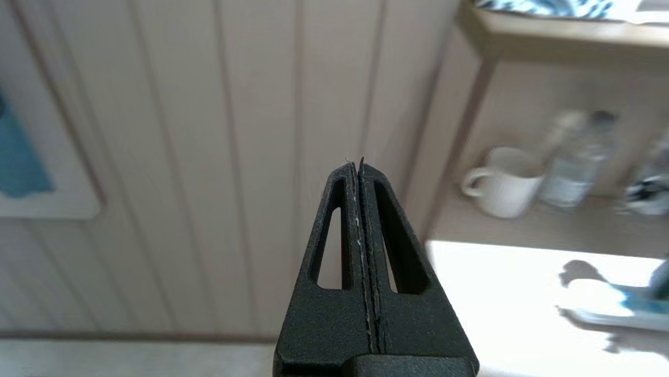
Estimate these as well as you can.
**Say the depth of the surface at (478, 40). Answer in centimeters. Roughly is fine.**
42 cm

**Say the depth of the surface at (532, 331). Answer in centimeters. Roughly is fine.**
50 cm

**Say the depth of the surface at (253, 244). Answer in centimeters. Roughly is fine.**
87 cm

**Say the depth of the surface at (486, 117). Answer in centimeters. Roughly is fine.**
63 cm

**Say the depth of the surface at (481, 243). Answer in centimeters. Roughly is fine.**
61 cm

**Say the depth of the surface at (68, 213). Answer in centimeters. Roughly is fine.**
78 cm

